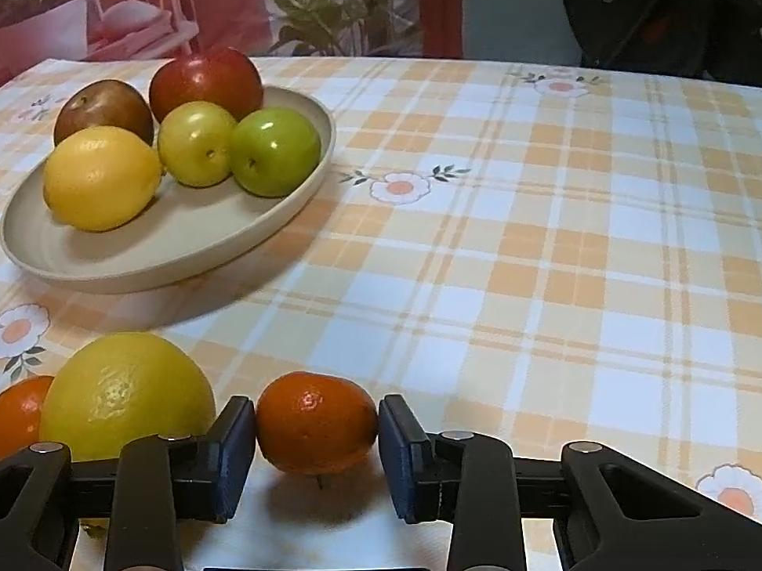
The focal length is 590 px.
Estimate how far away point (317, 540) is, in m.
0.165
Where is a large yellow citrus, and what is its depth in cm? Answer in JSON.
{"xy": [101, 175], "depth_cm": 27.7}
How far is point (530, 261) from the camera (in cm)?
24.2
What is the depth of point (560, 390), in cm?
18.9
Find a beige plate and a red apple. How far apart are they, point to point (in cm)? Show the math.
Beige plate: at (197, 225), depth: about 30.0 cm
Red apple: at (223, 77), depth: about 32.9 cm
Offset in the image plane: about 9.1 cm
Depth offset = 32.9 - 30.0 = 2.9 cm
Total distance = sqrt(offset in the image plane^2 + depth offset^2) = sqrt(9.1^2 + 2.9^2) = 9.6 cm
